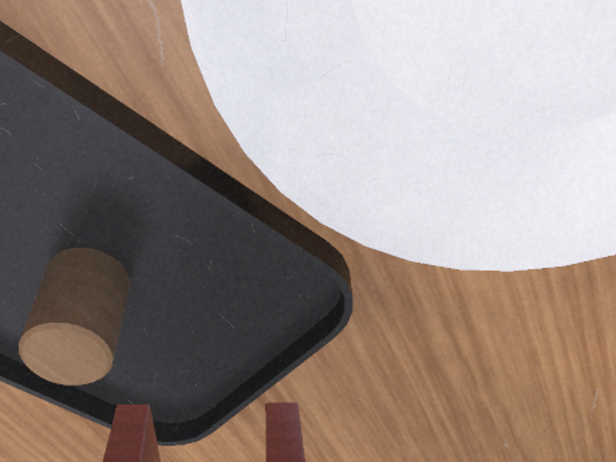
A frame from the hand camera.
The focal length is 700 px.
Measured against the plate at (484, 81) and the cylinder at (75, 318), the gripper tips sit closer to the cylinder.
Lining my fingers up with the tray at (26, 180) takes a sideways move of 62 millimeters left.
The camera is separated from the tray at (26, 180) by 209 millimeters.
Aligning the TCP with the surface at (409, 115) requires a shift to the right.
